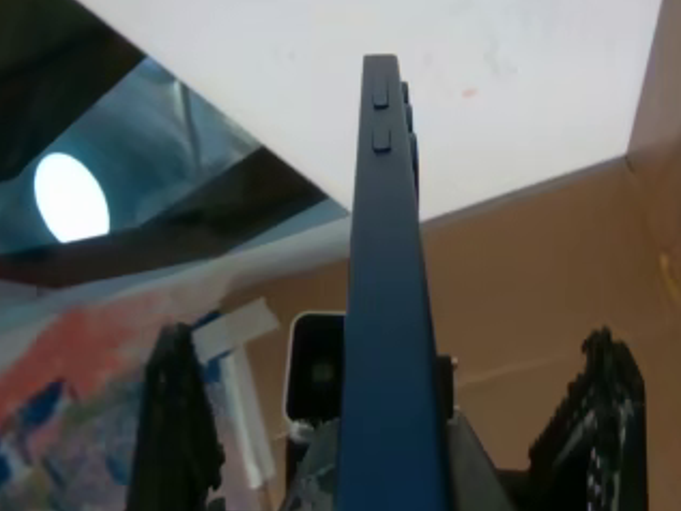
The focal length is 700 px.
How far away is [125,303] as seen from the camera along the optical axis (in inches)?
41.60

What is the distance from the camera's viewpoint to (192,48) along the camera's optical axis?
0.456 meters

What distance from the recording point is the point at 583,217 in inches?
36.03

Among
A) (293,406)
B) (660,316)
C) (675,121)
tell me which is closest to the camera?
(293,406)

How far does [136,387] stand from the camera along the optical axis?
3.358 feet

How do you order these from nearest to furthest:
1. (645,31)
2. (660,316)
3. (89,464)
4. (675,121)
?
(645,31)
(675,121)
(660,316)
(89,464)

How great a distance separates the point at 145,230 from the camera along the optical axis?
964 mm

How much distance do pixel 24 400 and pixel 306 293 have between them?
0.464m

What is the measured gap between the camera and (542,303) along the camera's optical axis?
914mm

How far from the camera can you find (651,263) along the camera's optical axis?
0.881m

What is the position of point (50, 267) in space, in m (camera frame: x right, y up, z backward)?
(-0.426, -0.016, -1.049)

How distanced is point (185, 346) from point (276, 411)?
0.829 metres

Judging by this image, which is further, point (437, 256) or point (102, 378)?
point (102, 378)

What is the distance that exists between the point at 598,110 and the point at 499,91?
16.3cm

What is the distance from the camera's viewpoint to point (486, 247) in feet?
3.105

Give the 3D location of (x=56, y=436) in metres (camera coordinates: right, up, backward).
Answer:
(-0.409, -0.262, -1.045)

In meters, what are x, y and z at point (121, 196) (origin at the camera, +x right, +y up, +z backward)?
(-0.270, 0.074, -0.875)

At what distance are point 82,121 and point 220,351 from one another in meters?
0.390

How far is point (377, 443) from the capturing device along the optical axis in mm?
75

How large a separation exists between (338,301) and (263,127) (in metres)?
0.419

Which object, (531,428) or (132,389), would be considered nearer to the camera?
(531,428)

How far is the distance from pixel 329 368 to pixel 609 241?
29.71 inches

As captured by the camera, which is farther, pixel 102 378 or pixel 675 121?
pixel 102 378
